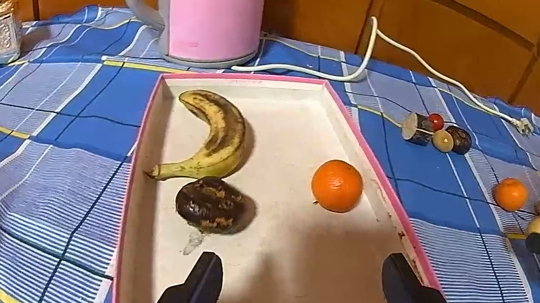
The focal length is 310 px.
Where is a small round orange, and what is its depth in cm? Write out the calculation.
Position in the image: (335, 182)
Edge pixels: (330, 211), (343, 160)
Size in pixels = √((343 − 330)² + (211 − 160)²) = 53 px
Physical size ≈ 3.8 cm
Depth = focal length × physical size / size in pixels = 310 × 3.8 / 53 = 22.2 cm
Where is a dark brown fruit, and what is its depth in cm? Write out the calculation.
Position in the image: (207, 202)
Edge pixels: (181, 187), (241, 222)
Size in pixels = √((241 − 181)² + (222 − 187)²) = 69 px
Physical size ≈ 4.4 cm
Depth = focal length × physical size / size in pixels = 310 × 4.4 / 69 = 19.8 cm
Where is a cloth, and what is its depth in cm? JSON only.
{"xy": [52, 126], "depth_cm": 24.5}
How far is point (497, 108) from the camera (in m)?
0.540
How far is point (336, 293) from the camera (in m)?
0.190
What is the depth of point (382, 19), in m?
0.501
